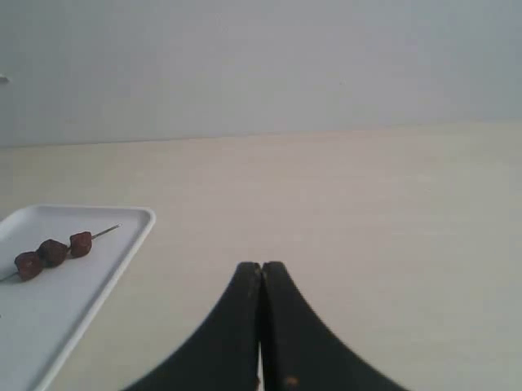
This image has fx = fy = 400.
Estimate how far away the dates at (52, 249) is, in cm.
41.4
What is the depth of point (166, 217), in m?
0.49
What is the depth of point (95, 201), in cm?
53.8
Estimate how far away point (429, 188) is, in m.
0.49
